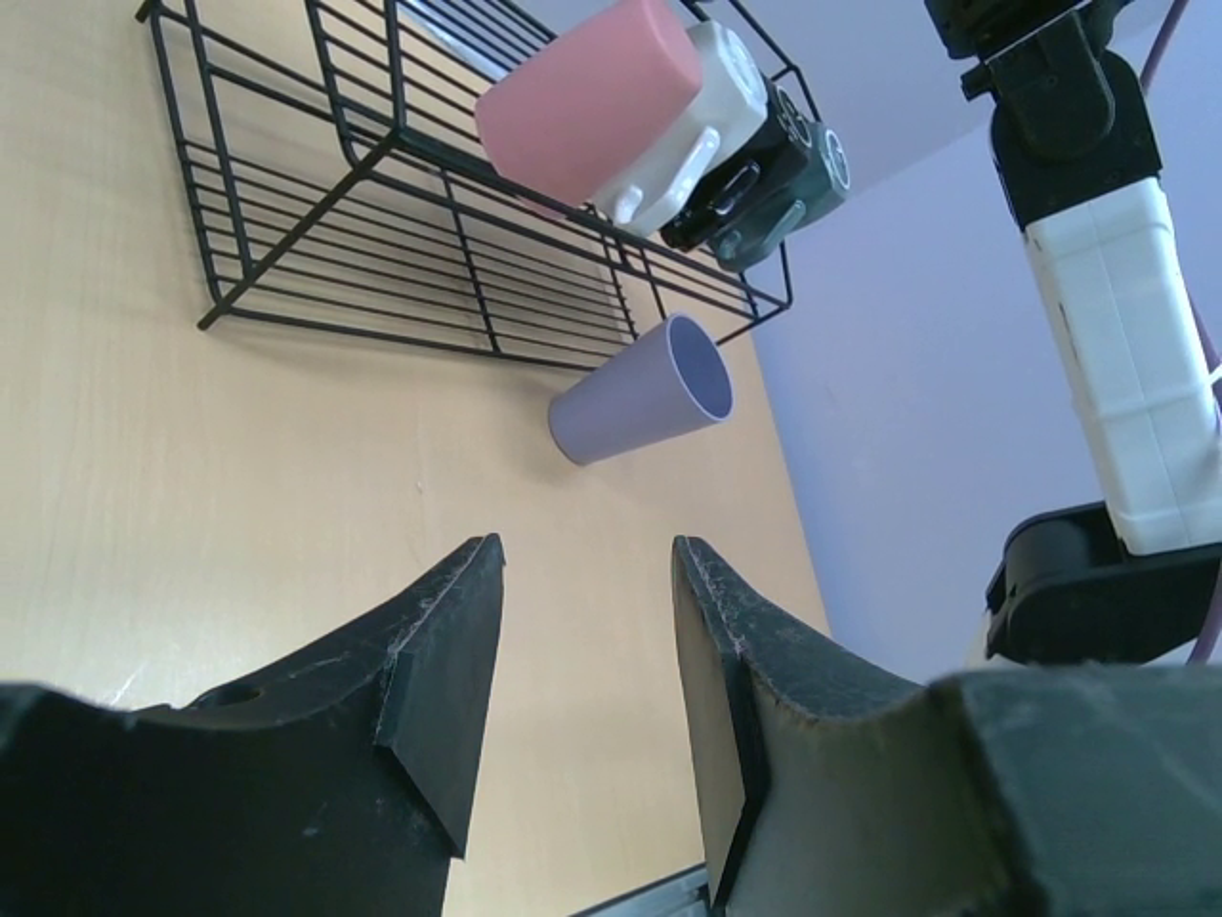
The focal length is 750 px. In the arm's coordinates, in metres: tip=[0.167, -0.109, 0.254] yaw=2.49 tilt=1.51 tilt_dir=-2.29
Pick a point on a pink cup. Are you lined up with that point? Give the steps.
Pink cup: pixel (583, 98)
Where the gripper would land if lowered straight down: (103, 750)
Gap right in the image ≈ 0.047 m
Gap up in the image ≈ 0.283 m
Image right, in the arm's axes = (cos(yaw), sin(yaw)) = (cos(2.49), sin(2.49)) = (-0.795, 0.606)
Image up, in the arm's axes = (-sin(yaw), cos(yaw)) = (-0.606, -0.795)
Move = gap right · image right + gap up · image up = 0.047 · (-0.795, 0.606) + 0.283 · (-0.606, -0.795) = (-0.209, -0.197) m
New position = tip + move = (0.167, -0.109) + (-0.209, -0.197) = (-0.042, -0.306) m
Length of the move = √((-0.209)² + (-0.197)²) = 0.287 m
Lined up (within 0.02 m)? 0.287 ≥ 0.02, so no
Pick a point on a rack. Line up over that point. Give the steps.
Rack: pixel (384, 287)
Where the gripper would land if lowered straight down: (103, 750)
Gap right in the image ≈ 0.066 m
Gap up in the image ≈ 0.306 m
Image right, in the arm's axes = (cos(yaw), sin(yaw)) = (cos(2.49), sin(2.49)) = (-0.795, 0.606)
Image up, in the arm's axes = (-sin(yaw), cos(yaw)) = (-0.606, -0.795)
Move = gap right · image right + gap up · image up = 0.066 · (-0.795, 0.606) + 0.306 · (-0.606, -0.795) = (-0.238, -0.203) m
New position = tip + move = (0.167, -0.109) + (-0.238, -0.203) = (-0.071, -0.312) m
Length of the move = √((-0.238)² + (-0.203)²) = 0.313 m
Lined up to begin with (within 0.02 m)? 0.313 ≥ 0.02, so no
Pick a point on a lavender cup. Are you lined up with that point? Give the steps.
Lavender cup: pixel (640, 396)
Where the gripper would land if lowered straight down: (103, 750)
Gap right in the image ≈ 0.232 m
Gap up in the image ≈ 0.271 m
Image right, in the arm's axes = (cos(yaw), sin(yaw)) = (cos(2.49), sin(2.49)) = (-0.795, 0.606)
Image up, in the arm's axes = (-sin(yaw), cos(yaw)) = (-0.606, -0.795)
Move = gap right · image right + gap up · image up = 0.232 · (-0.795, 0.606) + 0.271 · (-0.606, -0.795) = (-0.349, -0.075) m
New position = tip + move = (0.167, -0.109) + (-0.349, -0.075) = (-0.182, -0.184) m
Length of the move = √((-0.349)² + (-0.075)²) = 0.357 m
Lined up (within 0.02 m)? 0.357 ≥ 0.02, so no
